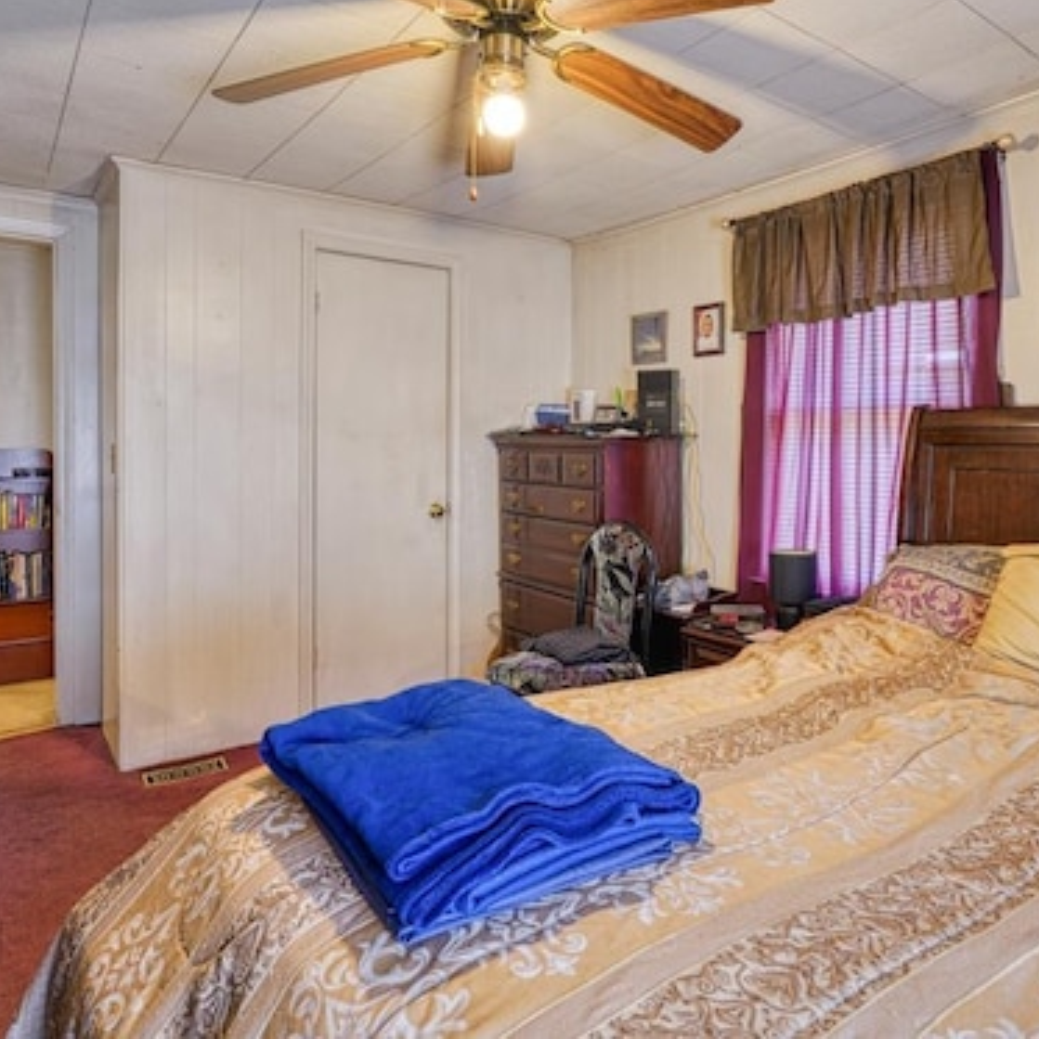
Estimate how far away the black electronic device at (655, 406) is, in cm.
373.6
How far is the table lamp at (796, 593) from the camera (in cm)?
293.4
